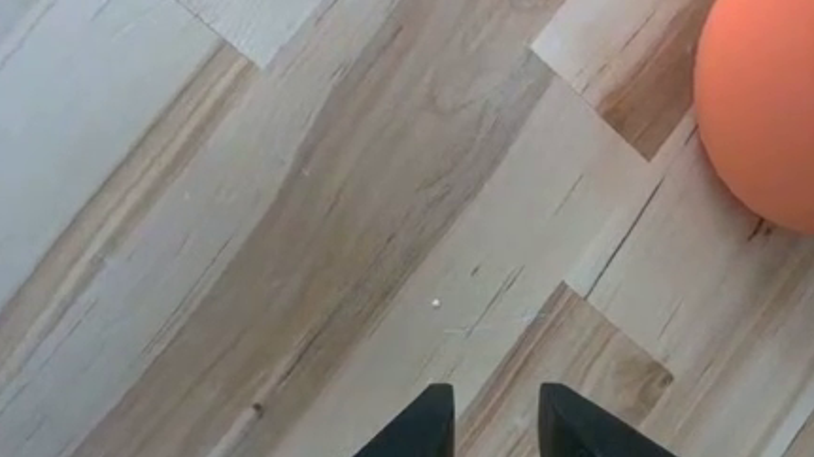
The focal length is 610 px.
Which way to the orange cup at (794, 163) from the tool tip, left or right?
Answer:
right
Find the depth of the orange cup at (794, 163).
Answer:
~13.3 cm
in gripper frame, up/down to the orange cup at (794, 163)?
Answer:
4.0 cm up
